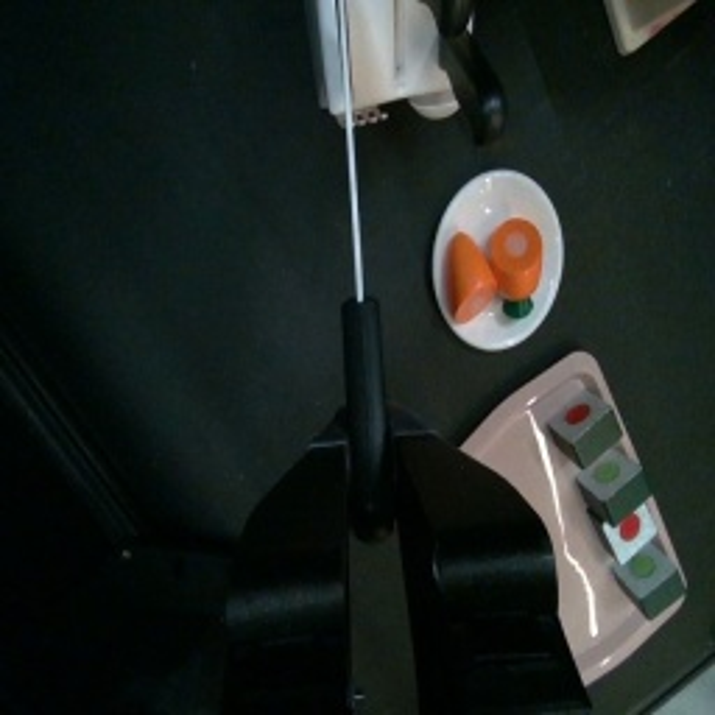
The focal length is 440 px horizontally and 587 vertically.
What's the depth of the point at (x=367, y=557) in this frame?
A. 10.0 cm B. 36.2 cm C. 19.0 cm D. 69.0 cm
B
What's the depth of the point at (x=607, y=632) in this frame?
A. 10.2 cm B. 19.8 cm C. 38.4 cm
C
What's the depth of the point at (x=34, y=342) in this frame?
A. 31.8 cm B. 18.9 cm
A
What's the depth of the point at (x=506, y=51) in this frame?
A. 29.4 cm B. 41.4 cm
A
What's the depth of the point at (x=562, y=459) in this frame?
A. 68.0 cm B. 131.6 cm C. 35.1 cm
C
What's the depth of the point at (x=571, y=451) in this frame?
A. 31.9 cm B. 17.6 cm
A
